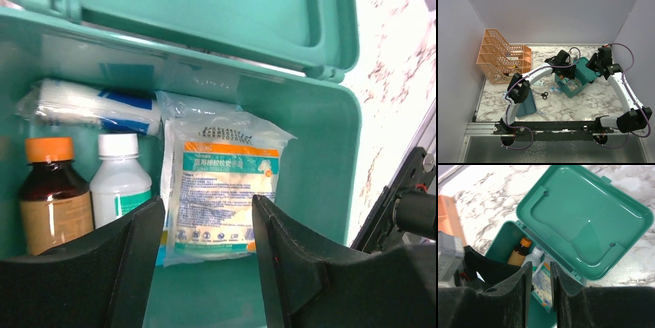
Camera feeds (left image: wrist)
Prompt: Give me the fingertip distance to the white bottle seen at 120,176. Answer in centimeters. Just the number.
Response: 8.1

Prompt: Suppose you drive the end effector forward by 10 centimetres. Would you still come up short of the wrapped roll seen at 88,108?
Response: Nope.

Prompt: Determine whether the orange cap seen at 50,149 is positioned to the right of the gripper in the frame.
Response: Nope.

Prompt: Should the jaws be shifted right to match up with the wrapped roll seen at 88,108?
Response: Nope.

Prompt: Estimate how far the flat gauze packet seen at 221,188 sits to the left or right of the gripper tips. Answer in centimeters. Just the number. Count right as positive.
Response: 0.8

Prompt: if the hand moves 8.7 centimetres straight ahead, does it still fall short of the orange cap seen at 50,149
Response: Nope.

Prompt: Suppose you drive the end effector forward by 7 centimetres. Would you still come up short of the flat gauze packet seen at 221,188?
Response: Nope.

